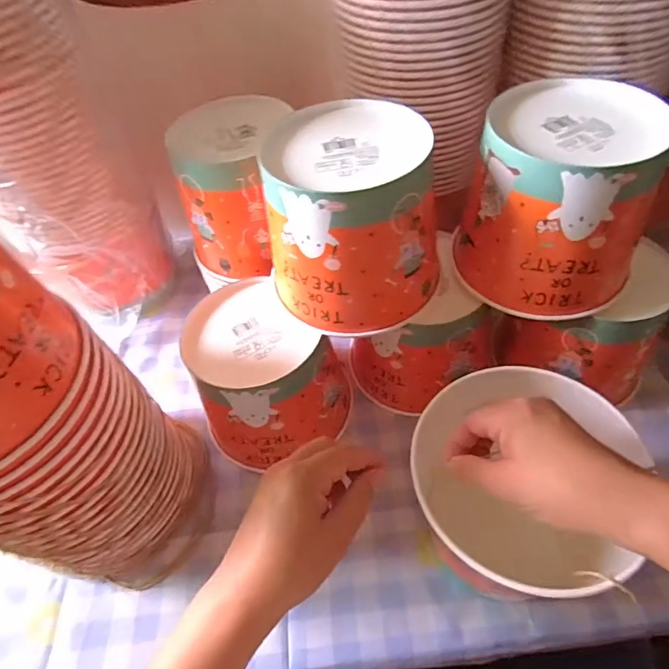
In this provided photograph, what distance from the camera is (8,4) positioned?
370 millimetres

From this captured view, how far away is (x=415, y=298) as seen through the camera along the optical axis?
40.1cm

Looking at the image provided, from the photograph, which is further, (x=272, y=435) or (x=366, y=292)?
(x=272, y=435)

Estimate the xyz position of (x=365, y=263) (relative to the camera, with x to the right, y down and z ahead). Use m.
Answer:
(0.024, -0.054, 0.355)

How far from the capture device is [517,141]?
34.3cm

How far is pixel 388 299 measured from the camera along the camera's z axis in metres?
0.384

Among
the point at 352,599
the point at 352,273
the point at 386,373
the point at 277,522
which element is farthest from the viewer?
the point at 386,373

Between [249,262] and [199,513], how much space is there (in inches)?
10.30

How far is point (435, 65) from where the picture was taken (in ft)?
1.372

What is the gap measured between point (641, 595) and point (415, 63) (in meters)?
0.500

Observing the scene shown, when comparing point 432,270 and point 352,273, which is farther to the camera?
point 432,270

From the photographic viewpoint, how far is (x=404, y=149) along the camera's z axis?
13.64 inches

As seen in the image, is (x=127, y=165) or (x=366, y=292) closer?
(x=366, y=292)

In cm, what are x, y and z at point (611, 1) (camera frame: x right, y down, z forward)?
(22.4, -26.9, 37.2)

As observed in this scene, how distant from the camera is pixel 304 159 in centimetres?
36.1

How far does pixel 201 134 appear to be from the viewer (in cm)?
46.4

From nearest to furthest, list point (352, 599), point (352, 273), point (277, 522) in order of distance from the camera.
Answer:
1. point (277, 522)
2. point (352, 273)
3. point (352, 599)

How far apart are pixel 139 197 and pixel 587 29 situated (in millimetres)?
472

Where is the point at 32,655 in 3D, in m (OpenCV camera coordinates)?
(-0.255, 0.272, 0.399)

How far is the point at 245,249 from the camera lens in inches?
19.43

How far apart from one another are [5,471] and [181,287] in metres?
0.436

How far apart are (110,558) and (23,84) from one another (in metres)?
0.411

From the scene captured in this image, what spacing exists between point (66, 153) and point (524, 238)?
0.418m
